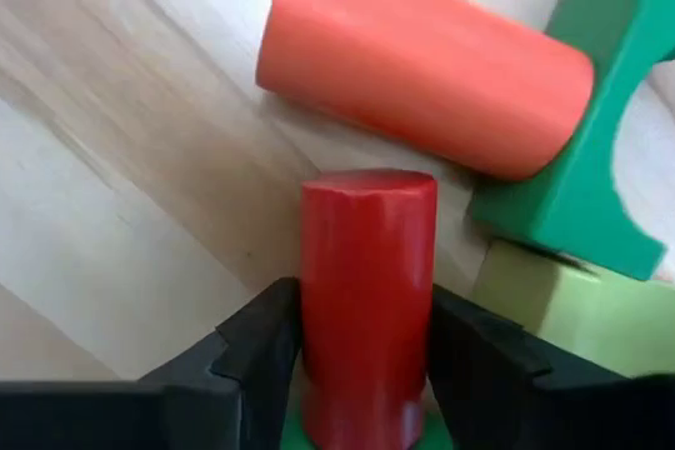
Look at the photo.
Q1. Determine the left-right offset of the pale green block at <594, 318> from the fingertips. [centimeters]
A1. Right 4.9 cm

Q2. Measure the gap from the fingertips to the orange cylinder at <425, 80>. [centimeters]
A2. 5.8 cm

Q3. How far apart are the jaw tips and the red cylinder at <365, 288>? [centimeters]
A3. 2.9 cm

Q4. To aim at the green arch at <609, 136>, where should the TCP go, across and up or down? [centimeters]
A4. Right 4.6 cm, then up 4.5 cm

